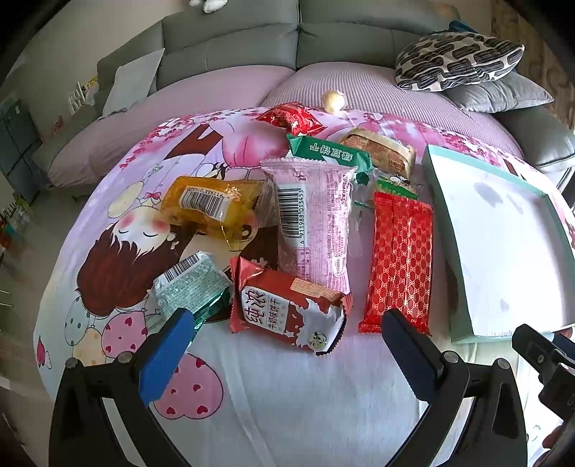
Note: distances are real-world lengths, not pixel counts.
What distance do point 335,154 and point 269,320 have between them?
149 mm

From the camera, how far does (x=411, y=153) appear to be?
21.9 centimetres

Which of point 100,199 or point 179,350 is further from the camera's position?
point 100,199

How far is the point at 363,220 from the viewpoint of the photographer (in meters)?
0.187

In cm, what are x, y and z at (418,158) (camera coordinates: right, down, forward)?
(18.1, -12.3, 24.7)

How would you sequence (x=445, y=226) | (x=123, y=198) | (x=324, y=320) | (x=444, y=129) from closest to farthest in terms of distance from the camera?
1. (x=324, y=320)
2. (x=445, y=226)
3. (x=123, y=198)
4. (x=444, y=129)

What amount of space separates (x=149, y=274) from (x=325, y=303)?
17.4cm

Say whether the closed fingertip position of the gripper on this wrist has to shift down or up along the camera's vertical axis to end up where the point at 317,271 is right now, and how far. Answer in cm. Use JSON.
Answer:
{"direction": "up", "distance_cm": 1.9}

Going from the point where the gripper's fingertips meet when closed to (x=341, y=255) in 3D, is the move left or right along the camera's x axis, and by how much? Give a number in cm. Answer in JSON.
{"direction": "right", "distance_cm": 3.7}

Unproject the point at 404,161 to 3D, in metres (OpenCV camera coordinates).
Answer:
(0.135, -0.099, 0.213)

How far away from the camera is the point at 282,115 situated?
259mm

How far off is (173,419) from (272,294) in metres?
0.134

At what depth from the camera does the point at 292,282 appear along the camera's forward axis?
0.141 m

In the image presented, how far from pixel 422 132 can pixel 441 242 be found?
23.1 cm

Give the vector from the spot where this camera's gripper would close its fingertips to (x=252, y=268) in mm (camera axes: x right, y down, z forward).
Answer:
(-23, -21, 13)

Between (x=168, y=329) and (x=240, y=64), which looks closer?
(x=168, y=329)

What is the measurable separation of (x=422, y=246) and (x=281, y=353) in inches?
5.51

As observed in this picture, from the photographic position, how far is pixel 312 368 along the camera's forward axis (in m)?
0.139

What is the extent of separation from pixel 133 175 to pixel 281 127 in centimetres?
24.9

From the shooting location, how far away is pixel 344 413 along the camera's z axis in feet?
0.383

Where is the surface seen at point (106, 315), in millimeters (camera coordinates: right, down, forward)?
(-186, 70, 163)

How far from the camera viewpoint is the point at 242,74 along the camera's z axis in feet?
2.005

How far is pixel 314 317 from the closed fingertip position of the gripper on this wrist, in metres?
0.019

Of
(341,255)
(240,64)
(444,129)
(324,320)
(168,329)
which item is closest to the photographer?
(168,329)

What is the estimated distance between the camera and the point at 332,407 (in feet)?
0.395

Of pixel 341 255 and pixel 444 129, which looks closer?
pixel 341 255

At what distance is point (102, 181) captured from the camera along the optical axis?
283mm
